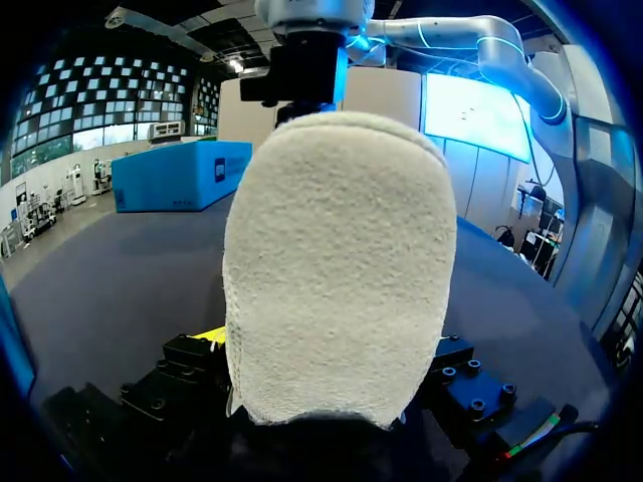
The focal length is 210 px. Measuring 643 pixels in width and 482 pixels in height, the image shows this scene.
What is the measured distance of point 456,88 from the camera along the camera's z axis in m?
1.215

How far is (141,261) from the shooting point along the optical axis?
193mm

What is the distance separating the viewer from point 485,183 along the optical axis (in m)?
1.863

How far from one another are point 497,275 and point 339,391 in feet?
1.013

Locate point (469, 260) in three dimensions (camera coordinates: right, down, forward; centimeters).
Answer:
(22.5, 2.2, 26.1)

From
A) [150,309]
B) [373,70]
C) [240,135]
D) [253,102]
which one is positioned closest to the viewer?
[150,309]

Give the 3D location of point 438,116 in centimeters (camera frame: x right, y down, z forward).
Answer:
(109.4, -118.9, 146.2)

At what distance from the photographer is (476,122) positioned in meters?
1.229

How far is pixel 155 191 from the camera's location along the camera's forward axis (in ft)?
1.138

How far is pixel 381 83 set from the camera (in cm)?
162.7

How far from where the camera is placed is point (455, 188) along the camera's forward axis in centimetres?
198.3

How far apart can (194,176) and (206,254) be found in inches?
8.36

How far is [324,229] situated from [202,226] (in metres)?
0.327

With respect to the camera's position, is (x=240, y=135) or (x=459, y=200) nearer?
(x=459, y=200)

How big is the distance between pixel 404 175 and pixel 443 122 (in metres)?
2.110

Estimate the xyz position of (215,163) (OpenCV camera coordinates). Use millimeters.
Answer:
(-232, -185, 407)

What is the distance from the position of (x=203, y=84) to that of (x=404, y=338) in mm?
6640

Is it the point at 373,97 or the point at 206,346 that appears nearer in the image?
the point at 206,346

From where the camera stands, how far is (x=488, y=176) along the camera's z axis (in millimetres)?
1817

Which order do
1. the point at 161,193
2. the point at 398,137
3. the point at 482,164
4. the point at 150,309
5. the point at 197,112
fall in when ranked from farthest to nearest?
the point at 197,112, the point at 482,164, the point at 161,193, the point at 150,309, the point at 398,137

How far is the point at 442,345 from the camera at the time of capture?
66 millimetres

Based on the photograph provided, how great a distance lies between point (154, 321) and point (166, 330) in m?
0.018

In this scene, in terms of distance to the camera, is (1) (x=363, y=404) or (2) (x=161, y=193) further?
(2) (x=161, y=193)
